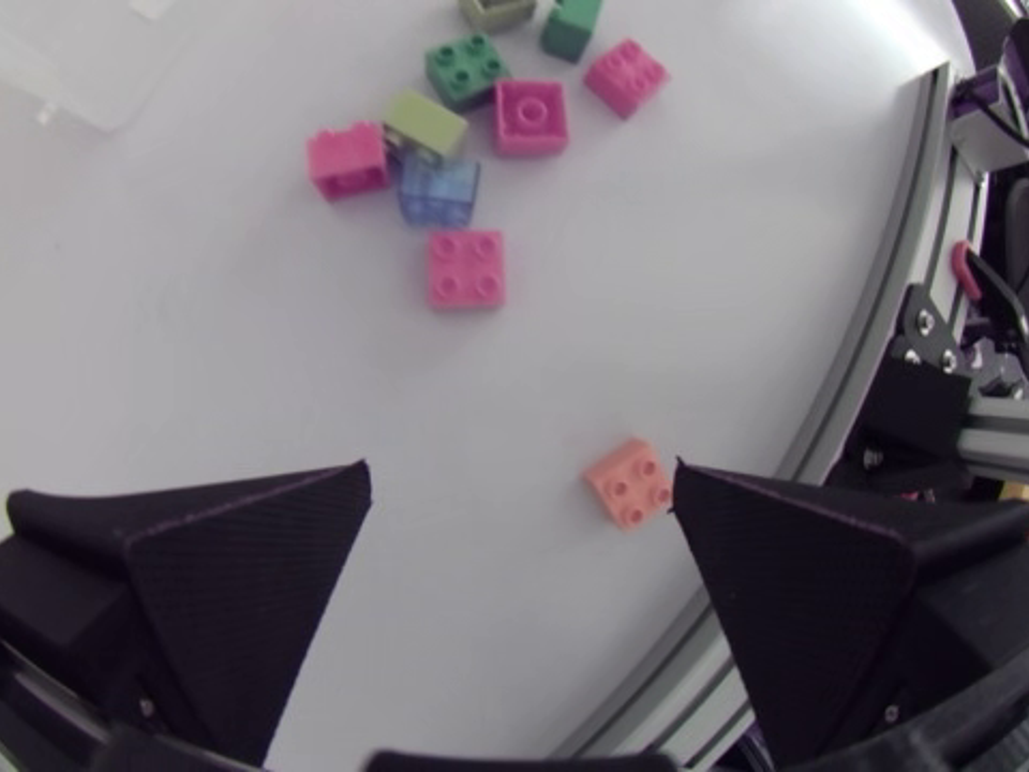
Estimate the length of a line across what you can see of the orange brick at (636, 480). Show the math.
Physical size ≈ 3.2 cm
Edges: (601, 503), (661, 465)
Size in the image = √((661 - 601)² + (503 - 465)²) = 71 px
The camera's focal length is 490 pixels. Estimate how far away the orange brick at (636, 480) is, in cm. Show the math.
Distance = focal length · physical size / size in the image = 490 · 3.2 / 71 = 22.1 cm
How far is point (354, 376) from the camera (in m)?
0.209
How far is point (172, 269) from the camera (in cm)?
19.3
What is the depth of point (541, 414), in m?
0.222
